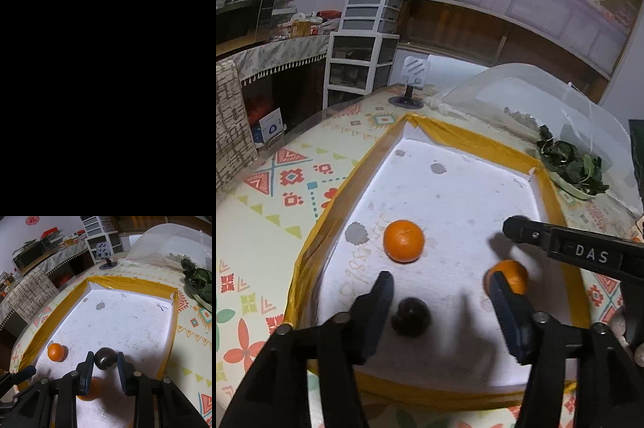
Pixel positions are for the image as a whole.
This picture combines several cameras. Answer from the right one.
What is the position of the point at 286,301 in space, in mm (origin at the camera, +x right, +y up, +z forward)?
(-115, -67, 130)

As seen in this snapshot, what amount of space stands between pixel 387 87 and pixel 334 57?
105.9 cm

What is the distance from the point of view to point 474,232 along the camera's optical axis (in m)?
0.224

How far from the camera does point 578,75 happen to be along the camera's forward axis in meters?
1.012

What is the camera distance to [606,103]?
976 millimetres

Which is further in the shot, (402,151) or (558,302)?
(402,151)

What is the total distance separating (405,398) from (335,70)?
1.645m

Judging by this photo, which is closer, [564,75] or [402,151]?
[402,151]

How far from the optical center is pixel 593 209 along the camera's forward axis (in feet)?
1.167

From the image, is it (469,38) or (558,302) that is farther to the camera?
(469,38)

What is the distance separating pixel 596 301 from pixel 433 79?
0.974m

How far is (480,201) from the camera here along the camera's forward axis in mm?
262

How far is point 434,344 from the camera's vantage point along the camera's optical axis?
0.138 metres

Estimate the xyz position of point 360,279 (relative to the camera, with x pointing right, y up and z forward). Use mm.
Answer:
(-56, -52, 159)

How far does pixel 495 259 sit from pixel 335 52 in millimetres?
1592

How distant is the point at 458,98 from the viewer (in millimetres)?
450

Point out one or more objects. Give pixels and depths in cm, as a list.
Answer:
- dark round fruit (411, 317): 12.8 cm
- orange (404, 241): 16.4 cm
- white tray (471, 200): 25.8 cm

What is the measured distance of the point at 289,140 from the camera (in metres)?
0.262
